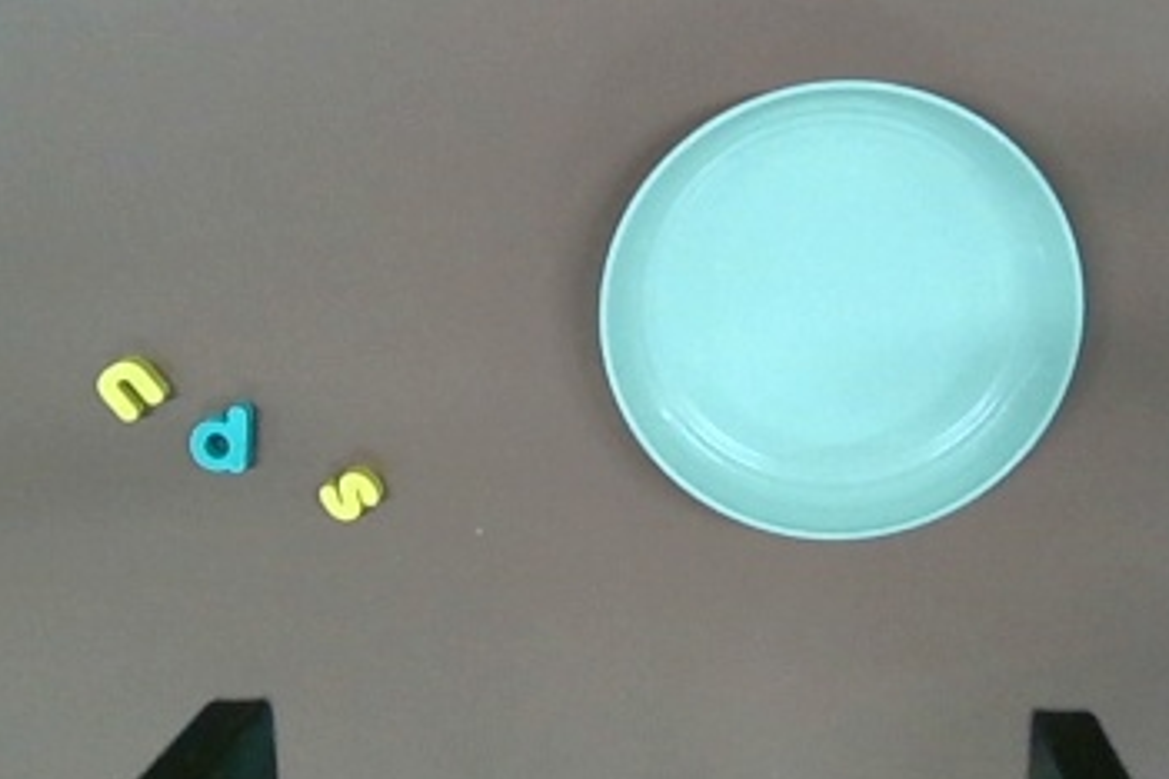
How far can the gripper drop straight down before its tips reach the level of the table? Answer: ~38.6 centimetres.
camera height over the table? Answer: ~52.6 centimetres.
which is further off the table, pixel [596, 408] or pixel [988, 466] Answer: Pixel [988, 466].
